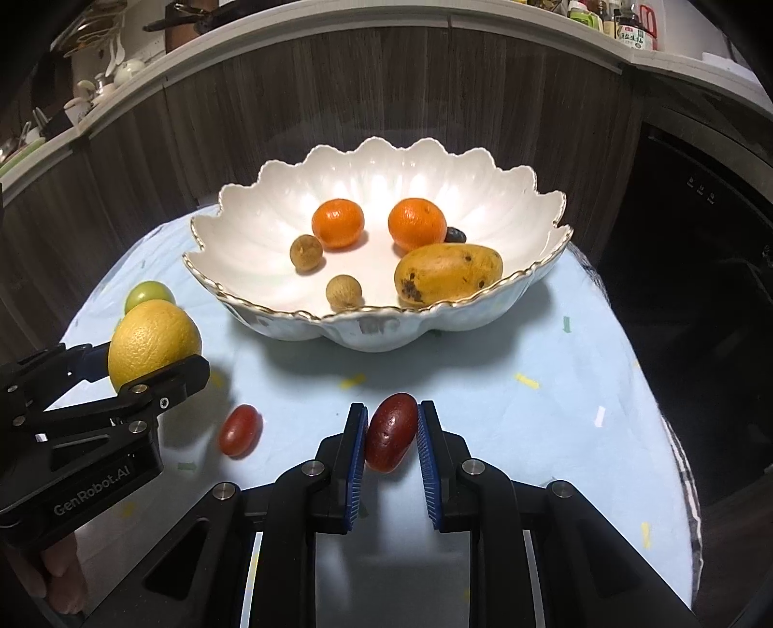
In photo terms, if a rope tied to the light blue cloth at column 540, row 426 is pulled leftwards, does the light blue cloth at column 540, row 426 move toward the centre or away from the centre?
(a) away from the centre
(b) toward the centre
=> (b)
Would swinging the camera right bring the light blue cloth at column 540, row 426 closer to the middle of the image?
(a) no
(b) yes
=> (b)
